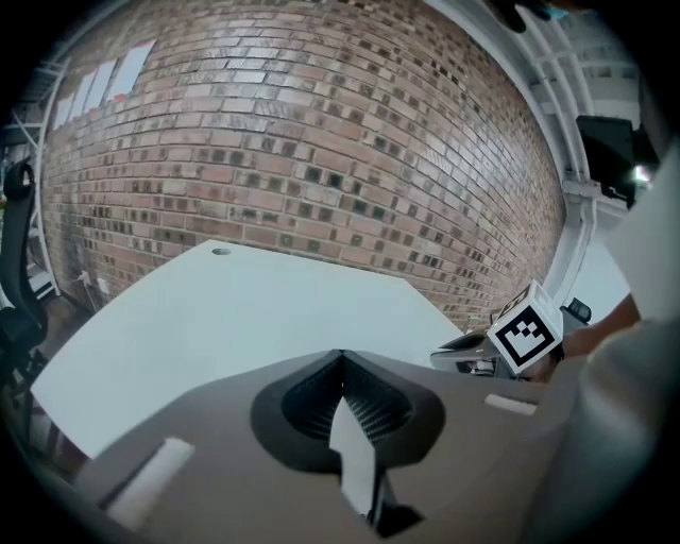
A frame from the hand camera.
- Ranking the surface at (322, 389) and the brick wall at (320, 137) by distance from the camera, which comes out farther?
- The brick wall at (320, 137), by depth.
